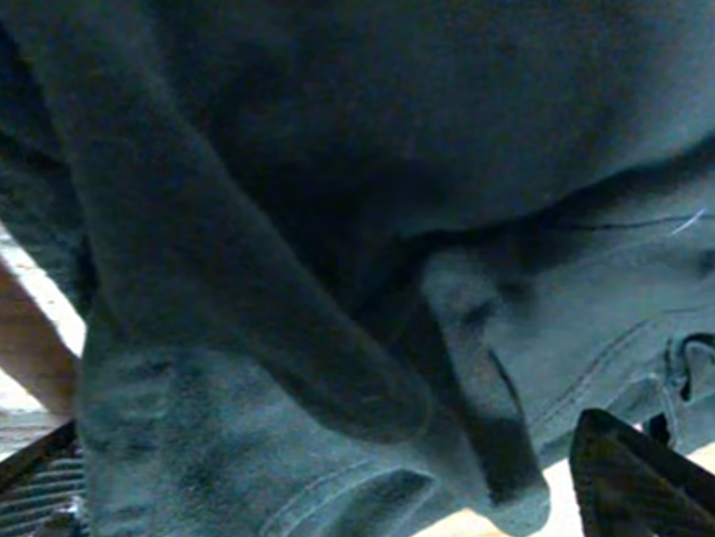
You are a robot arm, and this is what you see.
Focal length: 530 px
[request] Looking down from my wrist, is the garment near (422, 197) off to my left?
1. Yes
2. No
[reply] 2. No
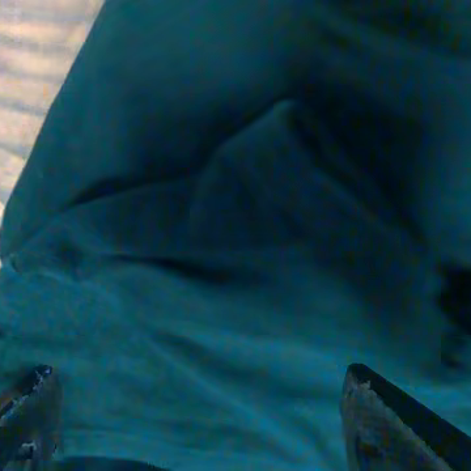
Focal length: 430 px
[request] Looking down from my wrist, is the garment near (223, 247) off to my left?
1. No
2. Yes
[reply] 1. No
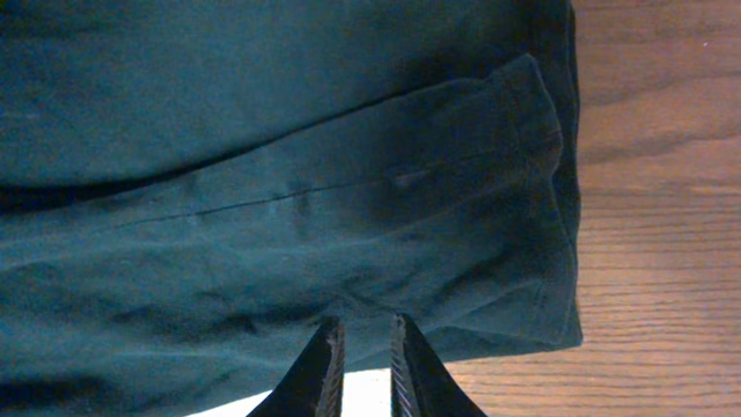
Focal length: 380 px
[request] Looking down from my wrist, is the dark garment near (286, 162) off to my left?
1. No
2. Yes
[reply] 2. Yes
